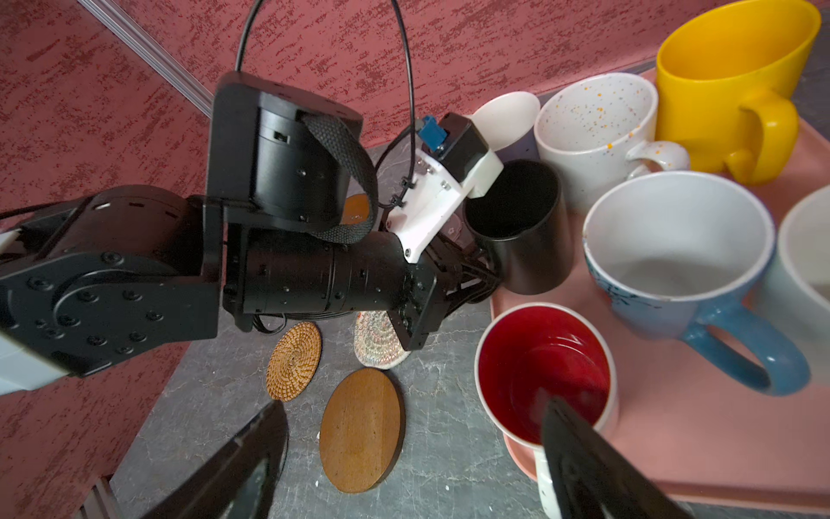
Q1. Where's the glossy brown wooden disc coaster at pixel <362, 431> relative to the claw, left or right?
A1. Left

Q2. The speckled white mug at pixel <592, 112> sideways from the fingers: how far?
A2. 18.3 cm to the right

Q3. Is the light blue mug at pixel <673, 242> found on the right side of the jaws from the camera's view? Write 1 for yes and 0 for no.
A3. 1

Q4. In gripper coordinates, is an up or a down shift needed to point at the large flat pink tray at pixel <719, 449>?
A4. Down

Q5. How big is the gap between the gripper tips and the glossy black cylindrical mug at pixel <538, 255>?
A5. 18.8 cm

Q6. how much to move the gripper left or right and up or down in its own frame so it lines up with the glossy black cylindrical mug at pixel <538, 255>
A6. 10.9 cm to the right, then 2.4 cm down

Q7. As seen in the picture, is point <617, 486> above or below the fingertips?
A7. Below

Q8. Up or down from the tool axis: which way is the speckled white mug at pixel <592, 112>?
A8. Up

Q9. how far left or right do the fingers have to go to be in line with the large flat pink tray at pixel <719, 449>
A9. 19.7 cm to the right

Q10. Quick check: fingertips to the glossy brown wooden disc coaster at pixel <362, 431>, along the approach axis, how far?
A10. 13.4 cm

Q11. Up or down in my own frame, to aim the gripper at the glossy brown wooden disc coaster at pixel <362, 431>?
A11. Down

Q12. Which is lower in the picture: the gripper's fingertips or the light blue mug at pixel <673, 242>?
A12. The gripper's fingertips

